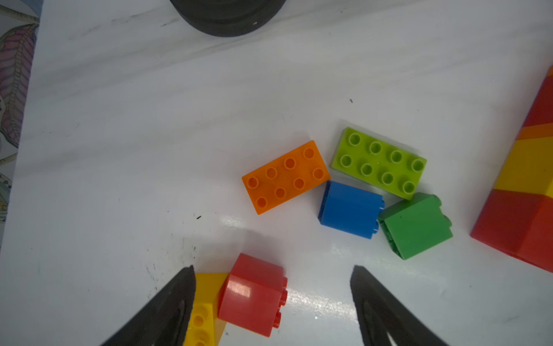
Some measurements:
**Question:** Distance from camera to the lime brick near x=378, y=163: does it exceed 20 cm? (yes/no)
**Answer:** No

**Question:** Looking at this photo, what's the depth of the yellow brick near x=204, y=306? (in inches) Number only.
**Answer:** 5.1

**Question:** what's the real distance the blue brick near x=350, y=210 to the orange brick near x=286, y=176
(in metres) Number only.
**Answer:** 0.052

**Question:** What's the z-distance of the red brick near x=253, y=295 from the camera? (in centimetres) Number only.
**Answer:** 13.3

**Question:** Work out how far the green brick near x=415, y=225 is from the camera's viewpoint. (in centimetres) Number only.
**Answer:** 13.8

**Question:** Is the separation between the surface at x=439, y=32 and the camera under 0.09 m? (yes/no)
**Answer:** No

